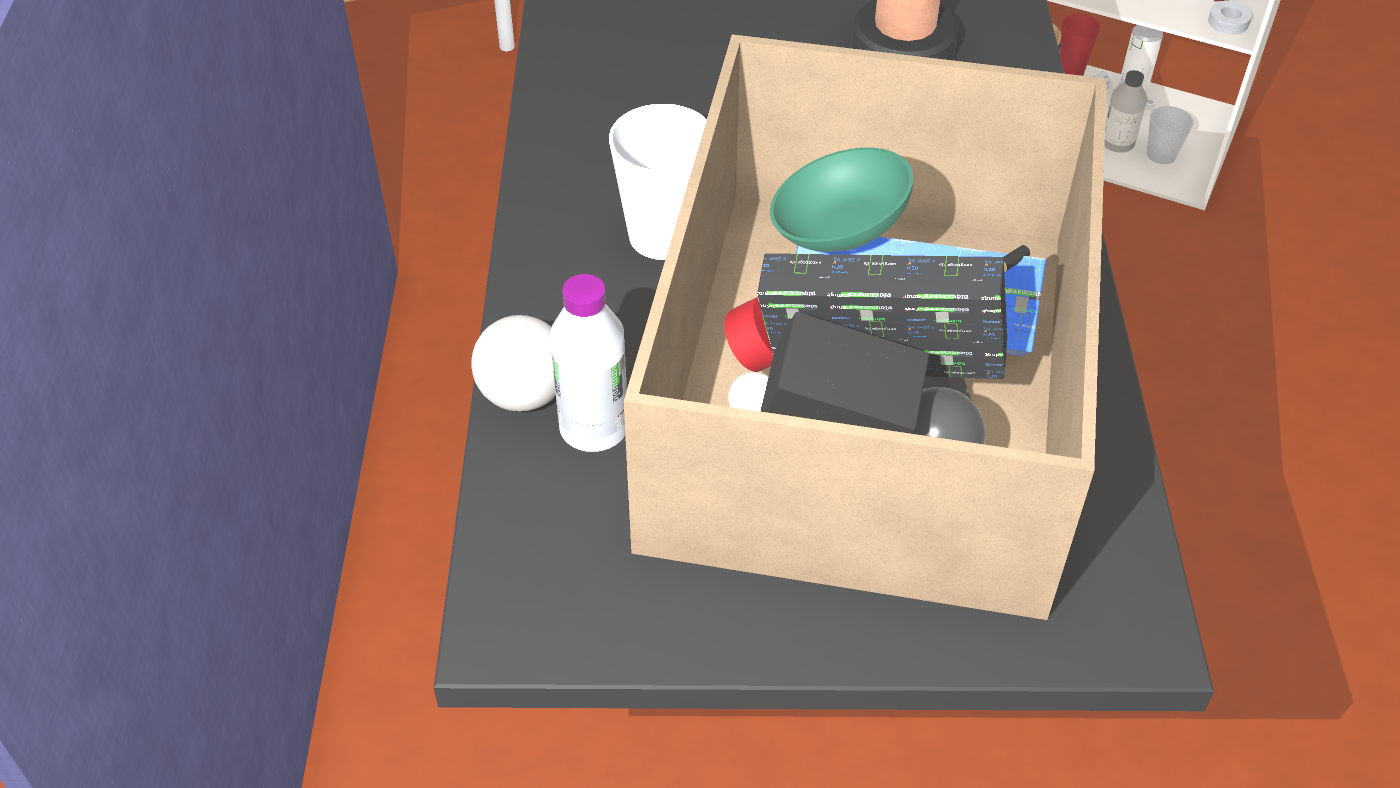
Quick one: the box located at (845, 377) or the bowl located at (843, 199), which is farther out from the camera? the bowl
Assess if the ball located at (515, 363) is at a larger distance from the camera than point (510, 93). Yes or no? no
Which is further off, point (228, 171) or the cup located at (651, 189)? point (228, 171)
The box located at (845, 377) to the bowl located at (843, 199), how far in feet? 0.7 feet
Find out if point (1246, 258) is farther than 18 feet from the camera
Yes or no? no
Calculate the distance from the ball located at (515, 363) to the cup located at (651, 189). In feet, please. 0.6 feet
How far into the scene is point (698, 350), counting from the camera in feet? 4.1 feet
